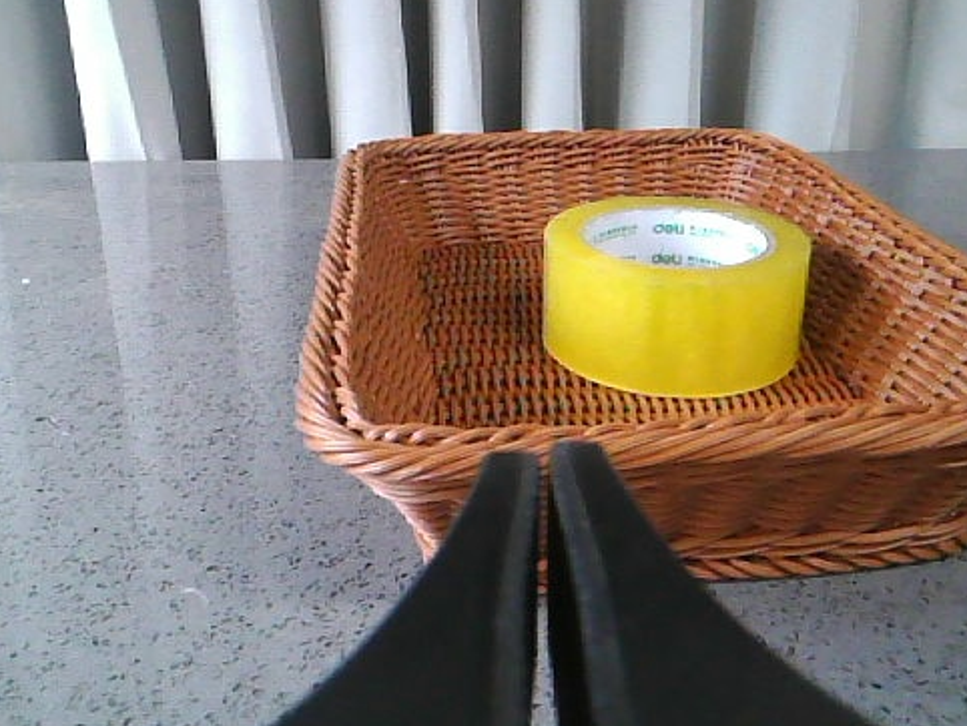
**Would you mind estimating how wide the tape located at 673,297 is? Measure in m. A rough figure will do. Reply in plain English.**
The span of the tape located at 673,297 from edge to edge is 0.10 meters.

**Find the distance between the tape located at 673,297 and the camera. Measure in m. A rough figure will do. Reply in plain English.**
The tape located at 673,297 is at a depth of 0.37 meters.

